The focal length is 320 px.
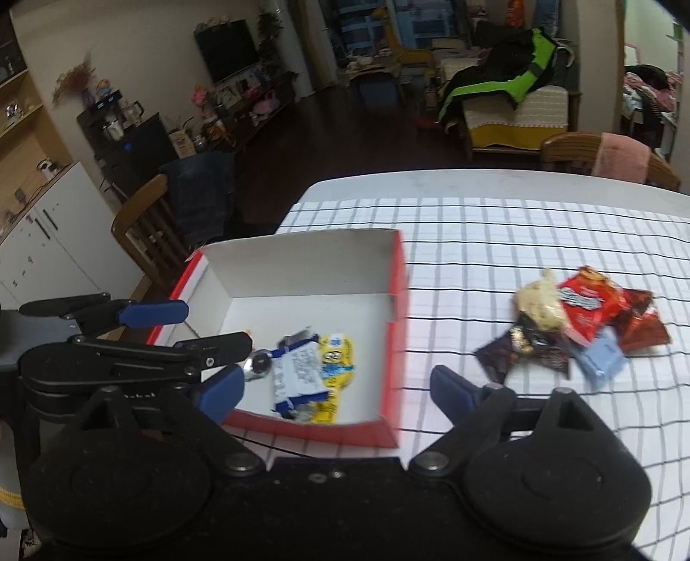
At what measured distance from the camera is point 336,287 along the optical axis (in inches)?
16.93

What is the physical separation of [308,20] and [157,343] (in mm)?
4795

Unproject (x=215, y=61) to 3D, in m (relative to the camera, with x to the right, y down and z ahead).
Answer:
(-1.297, -2.467, 2.560)

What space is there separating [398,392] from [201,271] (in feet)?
0.987

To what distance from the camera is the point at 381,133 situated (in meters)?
2.421

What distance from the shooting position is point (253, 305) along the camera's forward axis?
466mm

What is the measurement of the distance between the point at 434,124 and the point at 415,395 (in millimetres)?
2447

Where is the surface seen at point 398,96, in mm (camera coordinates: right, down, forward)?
(665, -2205, 3050)

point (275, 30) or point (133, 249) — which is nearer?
point (133, 249)

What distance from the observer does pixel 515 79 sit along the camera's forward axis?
1239mm

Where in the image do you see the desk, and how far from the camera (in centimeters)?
(496, 225), 45.6 centimeters

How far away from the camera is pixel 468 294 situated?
389 millimetres

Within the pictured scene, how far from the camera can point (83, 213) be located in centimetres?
133.5

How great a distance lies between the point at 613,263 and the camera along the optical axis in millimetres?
348

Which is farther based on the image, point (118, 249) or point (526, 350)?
point (118, 249)

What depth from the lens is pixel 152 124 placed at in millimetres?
1701

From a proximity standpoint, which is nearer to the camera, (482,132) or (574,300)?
(574,300)

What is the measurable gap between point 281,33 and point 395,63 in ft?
5.963
